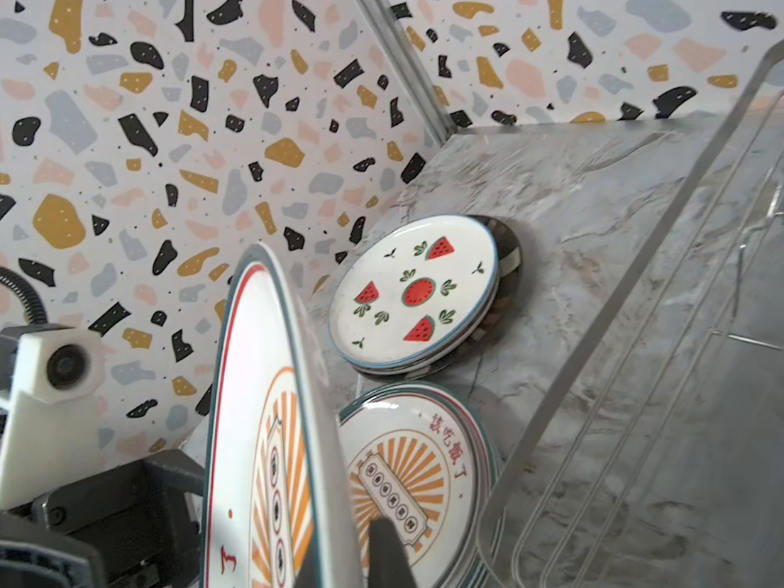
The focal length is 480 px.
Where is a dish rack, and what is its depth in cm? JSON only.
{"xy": [769, 493], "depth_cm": 27.1}
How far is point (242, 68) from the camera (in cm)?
69.2
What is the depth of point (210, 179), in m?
0.701
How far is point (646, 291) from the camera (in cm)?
40.2
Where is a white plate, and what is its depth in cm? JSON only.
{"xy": [414, 291], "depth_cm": 53.1}
